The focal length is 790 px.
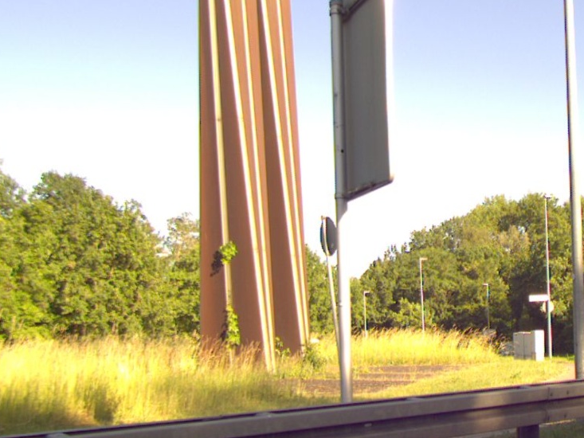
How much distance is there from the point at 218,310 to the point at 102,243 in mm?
50940

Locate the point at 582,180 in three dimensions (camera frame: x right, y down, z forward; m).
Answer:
(3.53, -0.47, 9.29)

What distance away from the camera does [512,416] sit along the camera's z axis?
5.97 metres

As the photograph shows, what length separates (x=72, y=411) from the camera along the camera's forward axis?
1062 cm

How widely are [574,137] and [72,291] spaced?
226ft

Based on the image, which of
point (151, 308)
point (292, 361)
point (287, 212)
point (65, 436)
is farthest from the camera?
point (151, 308)

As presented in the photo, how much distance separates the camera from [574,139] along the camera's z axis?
9277 mm

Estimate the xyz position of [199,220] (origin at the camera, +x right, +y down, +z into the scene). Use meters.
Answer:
(-2.13, 0.07, 19.58)

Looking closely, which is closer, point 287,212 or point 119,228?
point 287,212

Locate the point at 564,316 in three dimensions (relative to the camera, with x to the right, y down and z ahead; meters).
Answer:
(26.76, 9.06, 74.34)

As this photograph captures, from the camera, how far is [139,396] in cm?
1138

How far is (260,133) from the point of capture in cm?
1999

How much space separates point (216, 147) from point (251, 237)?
2.24m

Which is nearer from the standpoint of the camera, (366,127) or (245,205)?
(366,127)

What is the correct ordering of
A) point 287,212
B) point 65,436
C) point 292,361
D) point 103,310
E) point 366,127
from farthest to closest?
point 103,310, point 287,212, point 292,361, point 65,436, point 366,127

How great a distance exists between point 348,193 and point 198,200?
13.0 metres

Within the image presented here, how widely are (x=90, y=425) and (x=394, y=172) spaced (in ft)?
18.6

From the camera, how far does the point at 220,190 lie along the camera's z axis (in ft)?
63.7

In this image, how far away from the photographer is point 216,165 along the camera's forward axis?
19502 millimetres

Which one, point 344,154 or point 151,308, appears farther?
point 151,308

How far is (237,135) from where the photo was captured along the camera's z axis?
1925 cm

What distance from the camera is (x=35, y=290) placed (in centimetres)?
5691

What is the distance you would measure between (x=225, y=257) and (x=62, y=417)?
893 cm
